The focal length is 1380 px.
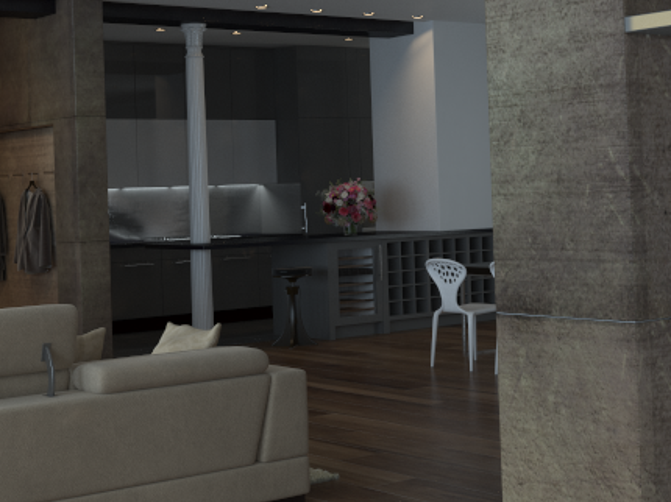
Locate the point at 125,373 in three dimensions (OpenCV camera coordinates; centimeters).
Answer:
(-83, 48, 555)

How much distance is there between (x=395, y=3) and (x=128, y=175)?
3801 mm

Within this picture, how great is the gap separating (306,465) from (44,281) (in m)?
6.28

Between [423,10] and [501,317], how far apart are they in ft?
29.6

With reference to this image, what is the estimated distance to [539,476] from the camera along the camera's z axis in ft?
12.6

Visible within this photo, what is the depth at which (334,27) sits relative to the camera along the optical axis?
13008 mm

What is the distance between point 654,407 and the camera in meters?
3.57

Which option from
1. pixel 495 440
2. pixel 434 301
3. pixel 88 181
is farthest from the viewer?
pixel 434 301

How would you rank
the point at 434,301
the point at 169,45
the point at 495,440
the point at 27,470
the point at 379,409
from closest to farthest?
1. the point at 27,470
2. the point at 495,440
3. the point at 379,409
4. the point at 434,301
5. the point at 169,45

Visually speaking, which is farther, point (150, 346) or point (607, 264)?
point (150, 346)

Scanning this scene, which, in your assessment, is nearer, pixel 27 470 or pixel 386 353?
pixel 27 470

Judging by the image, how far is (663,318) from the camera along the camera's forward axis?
3.60 meters

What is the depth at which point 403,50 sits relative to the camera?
45.1 feet

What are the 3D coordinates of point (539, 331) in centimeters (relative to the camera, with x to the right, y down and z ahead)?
(56, 22, 380)

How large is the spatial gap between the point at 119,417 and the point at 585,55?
272 cm

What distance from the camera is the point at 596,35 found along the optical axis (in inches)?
140

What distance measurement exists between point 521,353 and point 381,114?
34.0ft

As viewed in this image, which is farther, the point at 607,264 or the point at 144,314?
the point at 144,314

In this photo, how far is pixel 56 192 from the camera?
11388 mm

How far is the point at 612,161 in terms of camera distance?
355 centimetres

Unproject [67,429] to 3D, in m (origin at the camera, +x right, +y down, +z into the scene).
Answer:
(-1.03, 0.68, 5.40)

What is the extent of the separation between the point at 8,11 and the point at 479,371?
4.71m

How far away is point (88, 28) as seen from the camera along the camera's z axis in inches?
438
